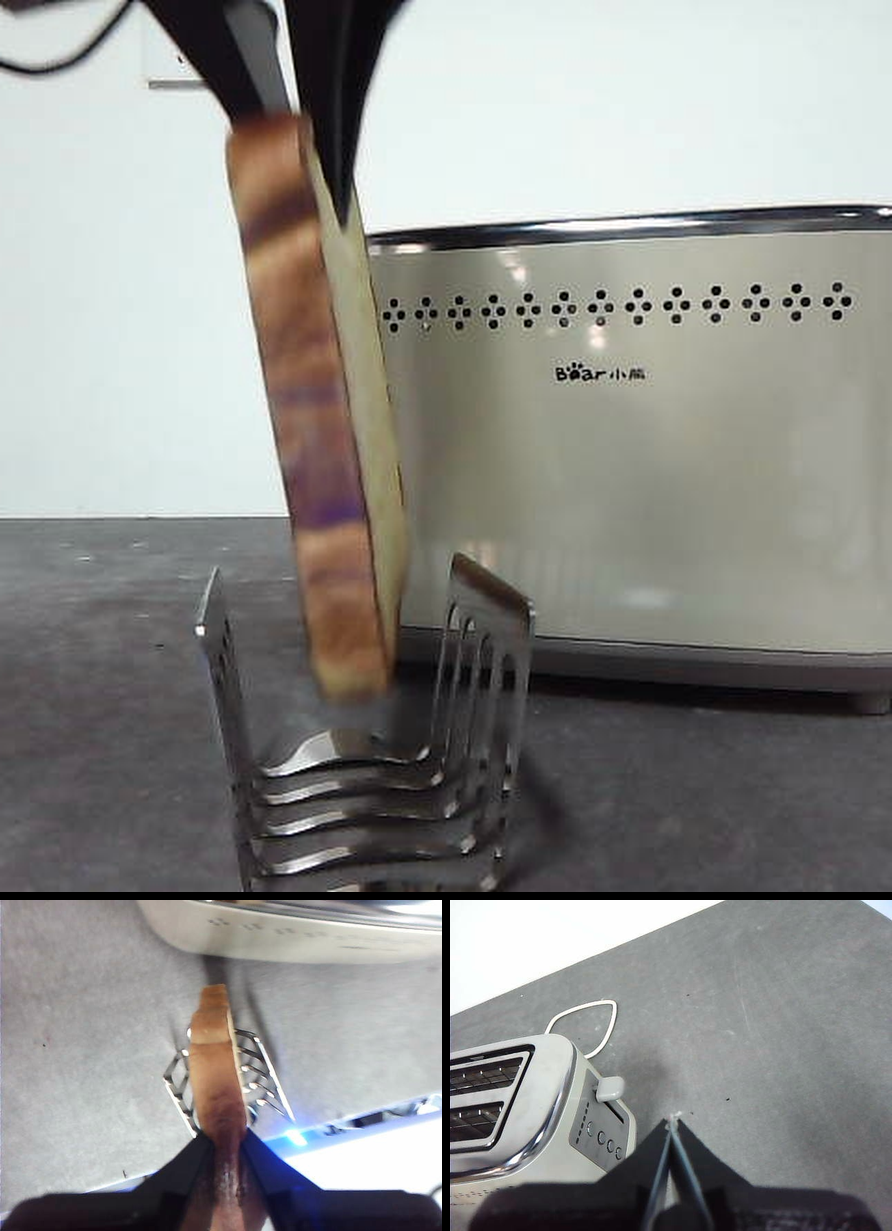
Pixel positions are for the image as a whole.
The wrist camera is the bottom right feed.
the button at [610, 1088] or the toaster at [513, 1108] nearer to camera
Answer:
the toaster
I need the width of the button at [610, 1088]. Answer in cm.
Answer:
2.9 cm
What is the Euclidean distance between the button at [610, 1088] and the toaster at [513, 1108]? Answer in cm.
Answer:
9.0 cm
